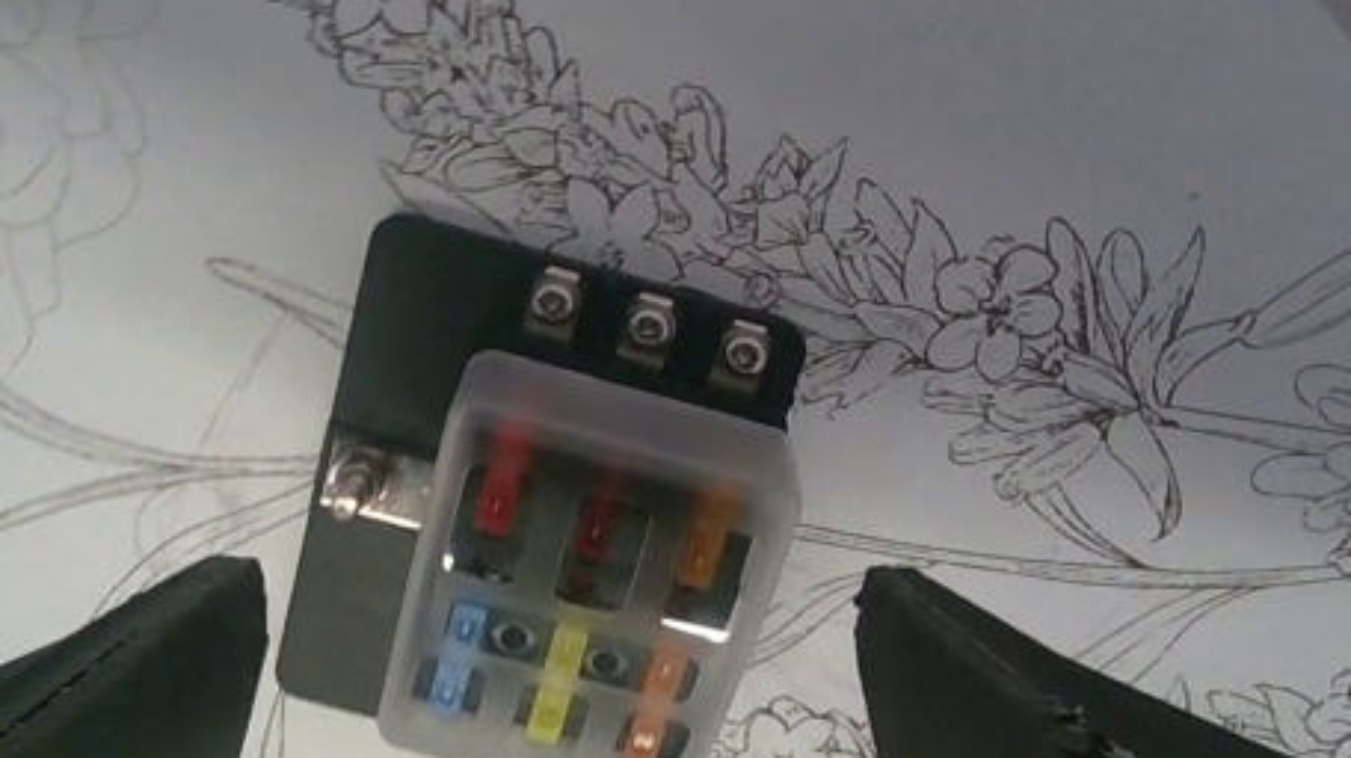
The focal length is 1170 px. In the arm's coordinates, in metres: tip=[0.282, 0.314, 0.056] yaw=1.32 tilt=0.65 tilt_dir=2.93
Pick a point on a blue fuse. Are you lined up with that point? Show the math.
Blue fuse: at (466, 620)
Going straight down, the gripper lands at: (543, 549)
Gap right in the image ≈ -0.012 m
Gap up in the image ≈ -0.011 m
Image right, in the arm's axes = (cos(yaw), sin(yaw)) = (cos(1.32), sin(1.32)) = (0.248, 0.969)
Image up, in the arm's axes = (-sin(yaw), cos(yaw)) = (-0.969, 0.248)
Move = gap right * image right + gap up * image up = -0.012 * (0.248, 0.969) + (-0.011) * (-0.969, 0.248) = (0.008, -0.014) m
New position = tip + move = (0.282, 0.314) + (0.008, -0.014) = (0.290, 0.300) m
Length of the move = sqrt(0.008^2 + (-0.014)^2) = 0.016 m
Lined up (within 0.02 m)? 0.016 < 0.02, so yes
